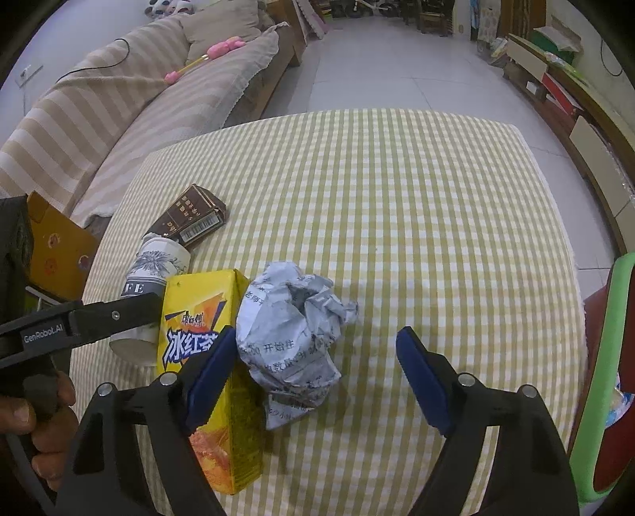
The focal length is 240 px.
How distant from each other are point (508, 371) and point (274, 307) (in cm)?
14.3

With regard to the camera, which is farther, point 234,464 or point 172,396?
point 234,464

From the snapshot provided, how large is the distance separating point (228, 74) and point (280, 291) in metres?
0.838

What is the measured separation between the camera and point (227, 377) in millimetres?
94

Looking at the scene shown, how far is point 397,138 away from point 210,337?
219 mm

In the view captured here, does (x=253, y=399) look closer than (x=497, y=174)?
Yes

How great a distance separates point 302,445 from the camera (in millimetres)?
116

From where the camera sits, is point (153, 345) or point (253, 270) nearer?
point (153, 345)

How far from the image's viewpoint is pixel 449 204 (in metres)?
0.158

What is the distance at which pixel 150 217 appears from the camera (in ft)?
0.755

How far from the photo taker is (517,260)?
0.130 m

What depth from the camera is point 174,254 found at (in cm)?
16.1

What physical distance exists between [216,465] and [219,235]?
16.8cm

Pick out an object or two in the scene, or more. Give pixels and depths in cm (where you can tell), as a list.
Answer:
- carton (228, 436): 9.2 cm
- green-rimmed red bin (607, 377)
- striped sofa (139, 99)
- yellow box (56, 246)
- crumpled paper ball (294, 337): 9.5 cm

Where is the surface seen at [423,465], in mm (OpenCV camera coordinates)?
(61, 114, 96)

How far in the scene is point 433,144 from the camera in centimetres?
18.5

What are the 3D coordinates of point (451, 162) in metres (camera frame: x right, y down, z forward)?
(0.115, -0.091, 0.173)

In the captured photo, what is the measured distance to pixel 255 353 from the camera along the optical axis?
93mm
